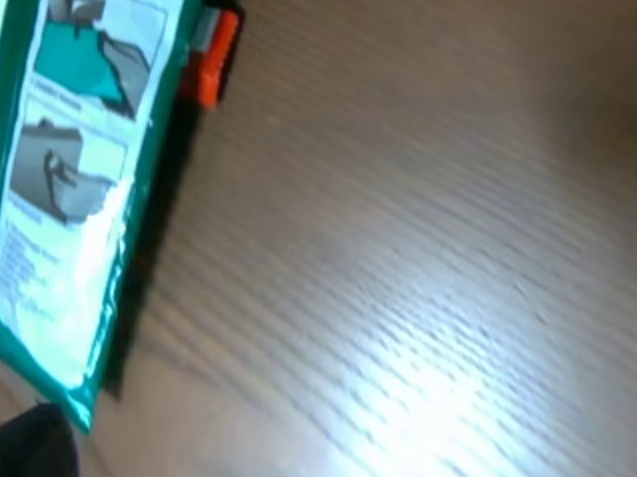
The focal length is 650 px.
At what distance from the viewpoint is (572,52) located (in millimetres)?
174

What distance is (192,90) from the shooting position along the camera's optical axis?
233 millimetres

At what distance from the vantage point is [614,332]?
17.8 centimetres

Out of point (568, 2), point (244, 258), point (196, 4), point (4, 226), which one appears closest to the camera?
point (568, 2)

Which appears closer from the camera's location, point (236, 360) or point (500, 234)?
point (500, 234)

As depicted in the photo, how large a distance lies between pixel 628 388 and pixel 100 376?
0.629 ft

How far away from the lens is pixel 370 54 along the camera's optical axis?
20.5 cm

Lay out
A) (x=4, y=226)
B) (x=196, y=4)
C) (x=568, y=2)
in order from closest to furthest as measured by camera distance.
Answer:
(x=568, y=2), (x=196, y=4), (x=4, y=226)

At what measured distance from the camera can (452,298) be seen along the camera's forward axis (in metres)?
0.201

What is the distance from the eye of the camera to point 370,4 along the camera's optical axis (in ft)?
0.665

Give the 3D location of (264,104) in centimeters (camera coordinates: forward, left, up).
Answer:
(22.6, 1.8, 4.6)

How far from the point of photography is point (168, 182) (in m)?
0.251

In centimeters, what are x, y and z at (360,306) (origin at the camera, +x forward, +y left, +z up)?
(21.7, -1.5, -2.2)

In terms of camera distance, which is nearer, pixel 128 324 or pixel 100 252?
pixel 100 252

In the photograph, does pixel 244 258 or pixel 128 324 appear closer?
pixel 244 258

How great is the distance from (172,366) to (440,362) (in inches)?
4.33

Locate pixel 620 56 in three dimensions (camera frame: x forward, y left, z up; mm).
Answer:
(168, -83, 50)

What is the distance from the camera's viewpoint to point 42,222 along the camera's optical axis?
0.829 ft

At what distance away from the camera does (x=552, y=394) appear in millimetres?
188

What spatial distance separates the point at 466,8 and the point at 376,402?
12.9 cm

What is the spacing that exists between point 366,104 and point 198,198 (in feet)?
0.248

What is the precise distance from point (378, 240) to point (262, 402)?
0.253 ft
